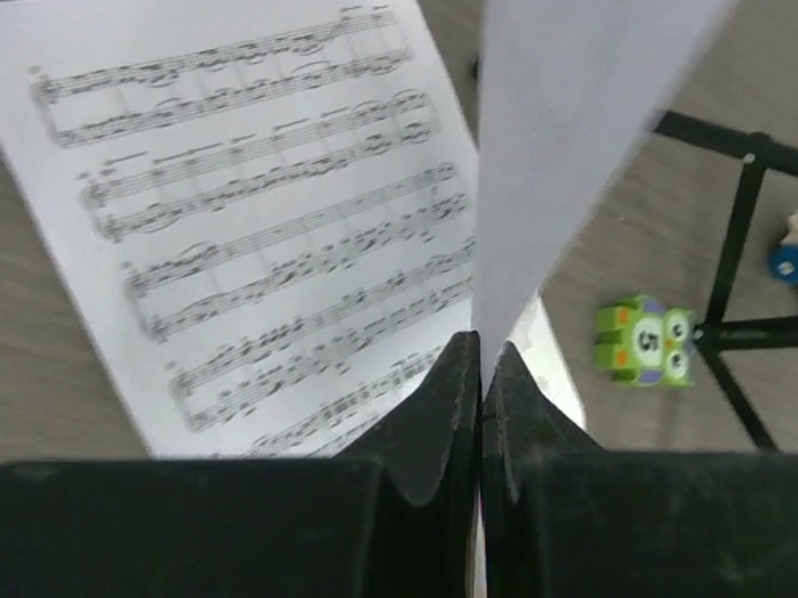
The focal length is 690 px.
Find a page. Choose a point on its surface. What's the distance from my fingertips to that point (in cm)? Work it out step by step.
Where the fingertips would meet: at (478, 355), depth: about 14.9 cm
Page: at (224, 115), depth: about 31.4 cm
Ahead = object depth - fingertip depth = 31.4 - 14.9 = 16.5 cm
Right of the fingertips: about -11.9 cm
Down from the fingertips: about -9.0 cm
Total distance = sqrt(ahead^2 + right^2 + down^2) = sqrt(16.5^2 + (-11.9)^2 + (-9.0)^2) = 22.2 cm
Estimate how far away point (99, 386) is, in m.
0.27
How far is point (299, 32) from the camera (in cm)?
33.7
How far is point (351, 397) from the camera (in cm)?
32.9
